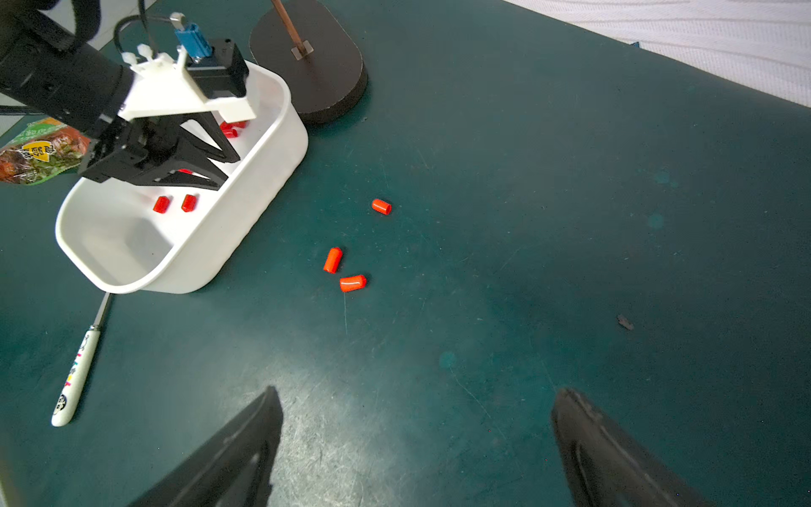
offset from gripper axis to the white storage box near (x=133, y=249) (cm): left 32 / down 6
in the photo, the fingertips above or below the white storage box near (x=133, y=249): below
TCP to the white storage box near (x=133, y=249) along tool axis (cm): 22
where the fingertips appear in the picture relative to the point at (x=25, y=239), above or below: below
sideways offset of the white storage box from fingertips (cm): left 32
